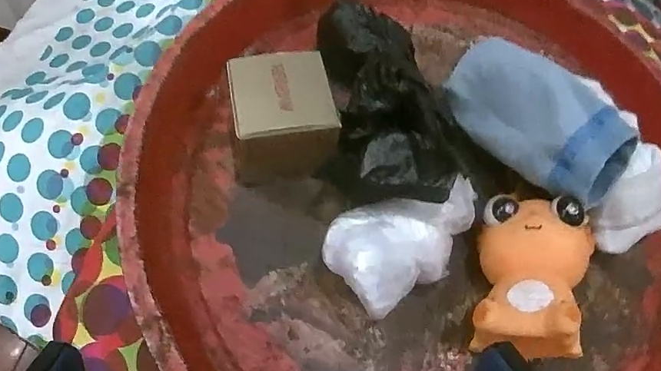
Question: Ignore everything else; how wide is the beige box near column 283, row 113? Roughly is fine. Answer in a sentence.
Answer: It measures about 44 mm.

Question: Pick the farther one: the beige box near column 283, row 113 or the polka-dot cloth near column 11, row 213. Answer in a sentence.
Answer: The polka-dot cloth lies farther out.

